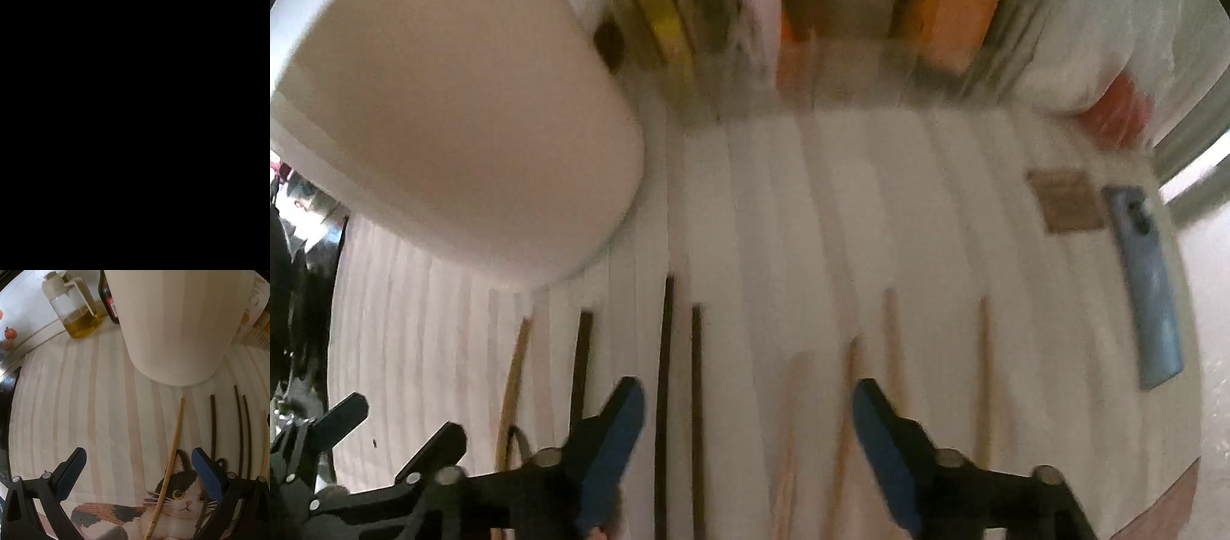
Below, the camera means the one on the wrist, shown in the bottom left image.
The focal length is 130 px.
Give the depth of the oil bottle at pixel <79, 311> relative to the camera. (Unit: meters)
approximately 0.186 meters
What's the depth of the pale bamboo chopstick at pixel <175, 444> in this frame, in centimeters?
approximately 14.8 centimeters
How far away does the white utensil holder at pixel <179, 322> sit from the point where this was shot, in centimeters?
approximately 7.8 centimeters
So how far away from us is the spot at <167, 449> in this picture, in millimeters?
approximately 148 millimeters
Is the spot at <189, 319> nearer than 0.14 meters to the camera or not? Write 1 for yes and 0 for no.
1
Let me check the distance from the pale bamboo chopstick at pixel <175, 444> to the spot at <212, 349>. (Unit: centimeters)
approximately 12.0 centimeters
